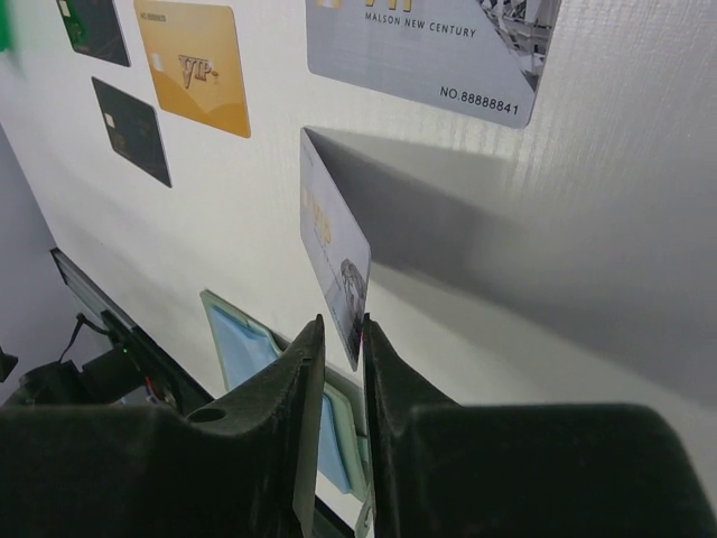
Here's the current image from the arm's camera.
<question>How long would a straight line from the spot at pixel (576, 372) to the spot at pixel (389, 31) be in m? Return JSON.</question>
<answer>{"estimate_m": 0.122}</answer>
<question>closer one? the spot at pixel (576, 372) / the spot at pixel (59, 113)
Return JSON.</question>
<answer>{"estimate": "spot at pixel (576, 372)"}</answer>
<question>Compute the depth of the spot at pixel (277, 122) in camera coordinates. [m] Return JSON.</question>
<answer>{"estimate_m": 0.187}</answer>
